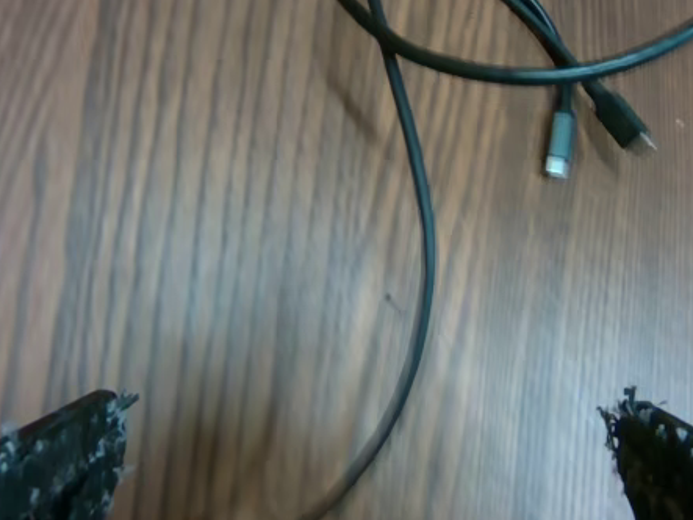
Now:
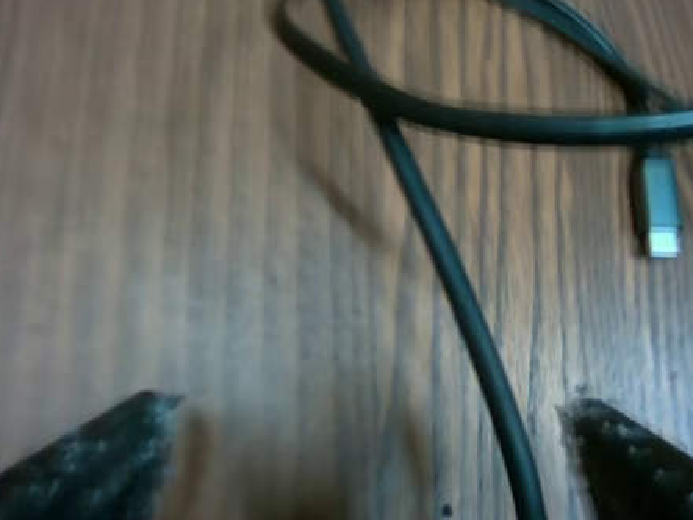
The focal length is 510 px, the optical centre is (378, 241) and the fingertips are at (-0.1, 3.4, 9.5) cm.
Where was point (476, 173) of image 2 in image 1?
[444, 101]
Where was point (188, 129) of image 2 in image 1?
[257, 41]
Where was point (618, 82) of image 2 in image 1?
[553, 56]
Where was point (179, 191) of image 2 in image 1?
[246, 82]
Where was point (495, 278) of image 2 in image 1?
[443, 171]
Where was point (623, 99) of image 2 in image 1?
[553, 64]
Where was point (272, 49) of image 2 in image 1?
out of view
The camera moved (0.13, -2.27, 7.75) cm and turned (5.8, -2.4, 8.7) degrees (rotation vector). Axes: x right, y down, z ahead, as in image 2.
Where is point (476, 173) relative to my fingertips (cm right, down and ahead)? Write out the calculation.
Match in image 1: (444, 101)
Lens distortion: small
Without the rotation = (444, 101) rotated by (-5.8, 2.4, -8.7) degrees = (446, 145)
Shift in x = 446 - 476 = -30 px
Pixels from centre = 446 - 378 = 68 px
Depth = (focal length * move right - pixels from centre * move ahead) / shift = (510 * 0.13 - 68 * 7.75) / (-30) = (66.3 - 527) / (-30) = -460.7 / (-30) = 15.4 cm
Right of the camera = (x - centre x) * depth / focal length = (476 - 378) * 15.4 / 510 = 3.0 cm
Down from the camera = (y - centre y) * depth / focal length = (173 - 241) * 15.4 / 510 = -2.1 cm
From the fingertips = (right, down, depth) - fingertips = (3.0, -2.1, 15.4) - (-0.1, 3.4, 9.5) = (3.1, -5.5, 5.9) cm
Between the fingers? no
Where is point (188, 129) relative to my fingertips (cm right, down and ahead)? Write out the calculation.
Match in image 1: (257, 41)
Lens distortion: small
Without the rotation = (257, 41) rotated by (-5.8, 2.4, -8.7) degrees = (259, 118)
Shift in x = 259 - 188 = 71 px
Pixels from centre = 259 - 378 = -119 px
Depth = (focal length * move right - pixels from centre * move ahead) / shift = (510 * 0.13 - (-119) * 7.75) / 71 = (66.3 - (-922.25)) / 71 = 988.55 / 71 = 13.9 cm
Right of the camera = (x - centre x) * depth / focal length = (188 - 378) * 13.9 / 510 = -5.2 cm
Down from the camera = (y - centre y) * depth / focal length = (129 - 241) * 13.9 / 510 = -3.1 cm
From the fingertips = (right, down, depth) - fingertips = (-5.2, -3.1, 13.9) - (-0.1, 3.4, 9.5) = (-5.1, -6.5, 4.4) cm
Between the fingers? no
